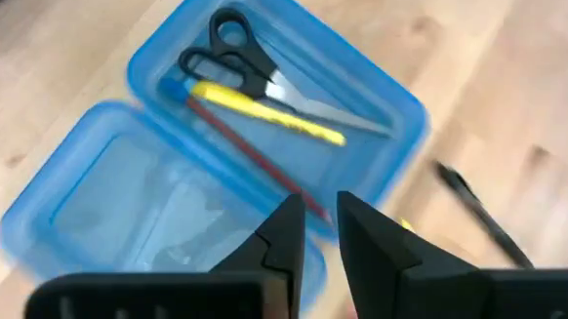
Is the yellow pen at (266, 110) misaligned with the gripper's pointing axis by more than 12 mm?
yes
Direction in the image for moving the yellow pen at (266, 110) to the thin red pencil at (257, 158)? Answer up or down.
down
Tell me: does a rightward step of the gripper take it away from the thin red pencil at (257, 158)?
yes
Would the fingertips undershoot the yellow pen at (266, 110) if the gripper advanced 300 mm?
no
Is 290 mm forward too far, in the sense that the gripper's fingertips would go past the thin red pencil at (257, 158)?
yes
